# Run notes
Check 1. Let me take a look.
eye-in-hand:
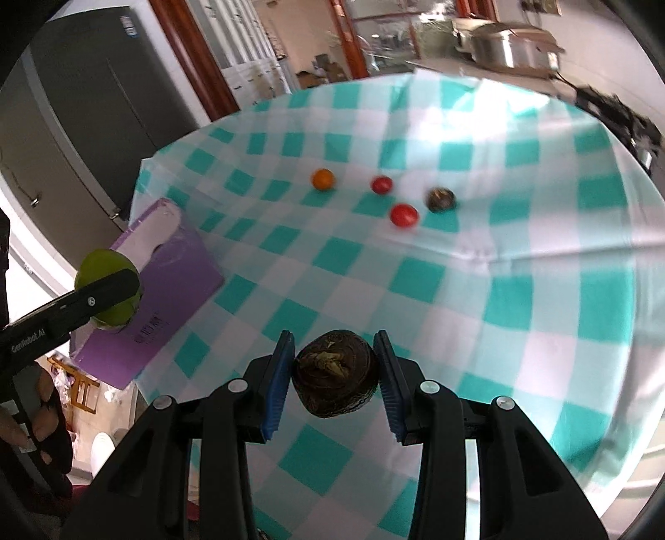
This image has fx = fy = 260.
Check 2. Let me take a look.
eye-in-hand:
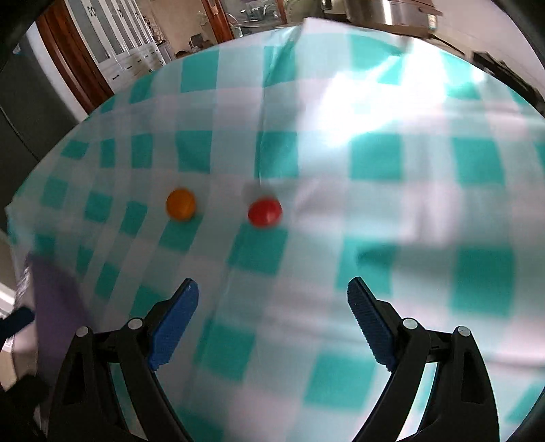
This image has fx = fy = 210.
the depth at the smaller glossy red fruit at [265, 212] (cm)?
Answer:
21.6 centimeters.
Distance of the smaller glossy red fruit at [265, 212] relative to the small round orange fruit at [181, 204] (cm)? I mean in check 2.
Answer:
10.8 centimeters.
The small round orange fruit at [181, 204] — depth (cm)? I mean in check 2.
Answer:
23.9 centimeters.
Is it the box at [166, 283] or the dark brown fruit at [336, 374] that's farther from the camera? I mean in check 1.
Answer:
The box.
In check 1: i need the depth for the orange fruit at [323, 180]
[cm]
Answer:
42.6 centimeters.
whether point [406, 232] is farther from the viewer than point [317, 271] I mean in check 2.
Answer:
No.
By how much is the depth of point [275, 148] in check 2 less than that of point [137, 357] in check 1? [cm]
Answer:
8.2 centimeters.
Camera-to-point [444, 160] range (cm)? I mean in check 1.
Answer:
34.4 centimeters.
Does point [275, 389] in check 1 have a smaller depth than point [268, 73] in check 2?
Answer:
Yes.
